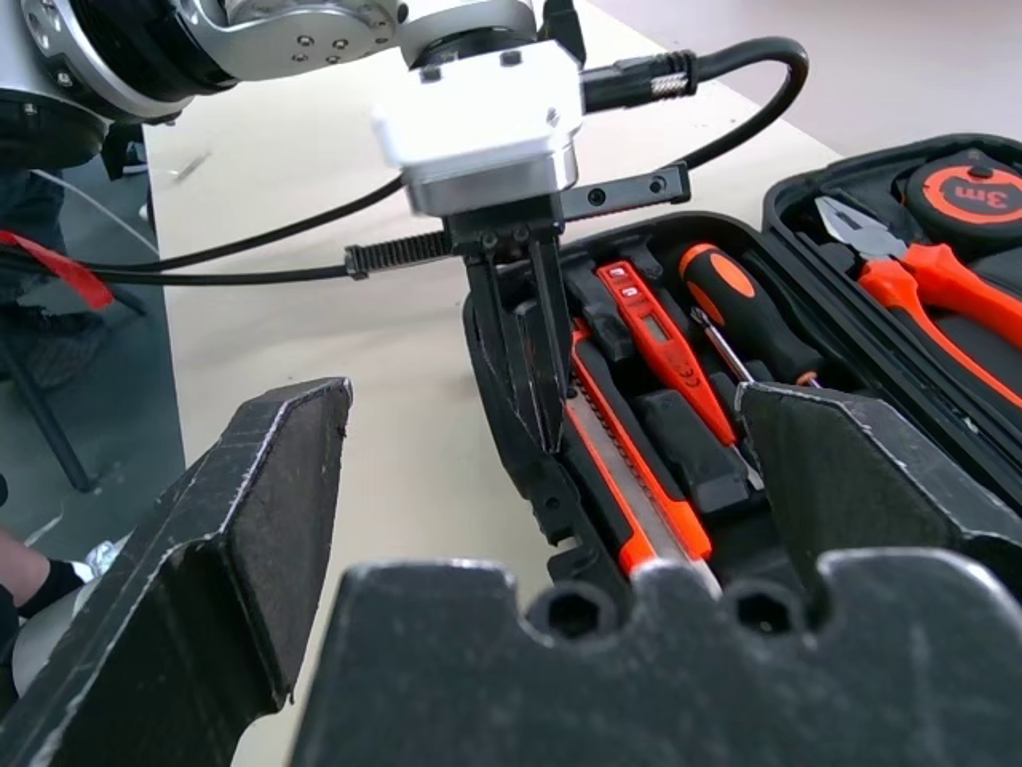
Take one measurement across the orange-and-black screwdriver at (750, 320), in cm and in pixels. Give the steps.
True span ≈ 2.3 cm
Endpoints: (730, 338), (772, 301)
Span in pixels = √((772 - 730)² + (338 - 301)²) = 56 px
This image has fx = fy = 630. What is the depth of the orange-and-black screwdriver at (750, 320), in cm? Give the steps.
Depth = focal length × true span / span in pixels = 630 × 2.3 / 56 = 25.9 cm
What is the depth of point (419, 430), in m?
0.270
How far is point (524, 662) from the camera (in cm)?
4.5
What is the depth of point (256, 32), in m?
0.223
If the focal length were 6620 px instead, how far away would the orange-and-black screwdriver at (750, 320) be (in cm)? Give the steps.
Depth = focal length × true span / span in pixels = 6620 × 2.3 / 56 = 271.9 cm
